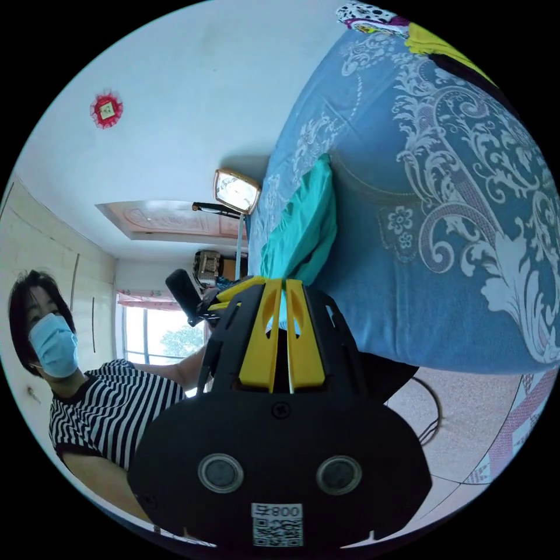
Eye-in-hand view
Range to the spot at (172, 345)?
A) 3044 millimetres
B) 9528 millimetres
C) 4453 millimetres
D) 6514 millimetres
A) 3044 millimetres
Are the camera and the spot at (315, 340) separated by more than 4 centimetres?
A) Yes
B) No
A) Yes
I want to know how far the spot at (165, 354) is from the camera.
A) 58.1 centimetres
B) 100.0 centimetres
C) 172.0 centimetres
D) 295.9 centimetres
D) 295.9 centimetres
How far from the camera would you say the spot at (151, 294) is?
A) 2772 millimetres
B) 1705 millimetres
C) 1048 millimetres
A) 2772 millimetres
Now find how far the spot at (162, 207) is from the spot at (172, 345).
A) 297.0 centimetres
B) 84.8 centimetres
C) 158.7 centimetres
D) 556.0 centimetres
A) 297.0 centimetres
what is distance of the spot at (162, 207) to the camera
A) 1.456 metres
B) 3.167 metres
A) 1.456 metres
